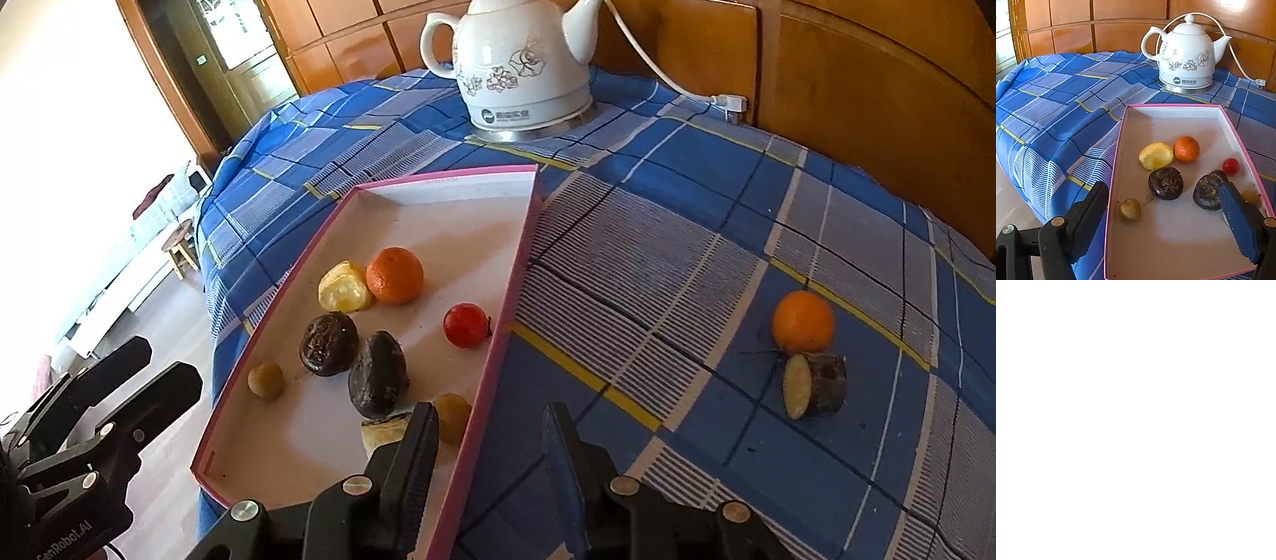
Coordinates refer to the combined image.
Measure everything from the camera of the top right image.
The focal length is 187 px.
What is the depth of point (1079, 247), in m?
0.066
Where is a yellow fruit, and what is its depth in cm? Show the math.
Pixel: (1155, 156)
Endpoints: (1139, 161), (1172, 149)
Size in the image = sqrt((1172 - 1139)^2 + (161 - 149)^2) = 35 px
Actual size: about 5.0 cm
Distance from the camera = focal length * actual size / size in the image = 187 * 5.0 / 35 = 26.7 cm
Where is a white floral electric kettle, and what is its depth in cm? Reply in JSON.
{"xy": [1185, 62], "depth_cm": 41.2}
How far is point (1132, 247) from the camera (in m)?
0.177
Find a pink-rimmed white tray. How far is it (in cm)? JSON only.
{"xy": [1243, 148], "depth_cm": 26.6}
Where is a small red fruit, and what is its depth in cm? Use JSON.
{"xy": [1231, 166], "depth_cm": 24.9}
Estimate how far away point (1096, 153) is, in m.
0.282
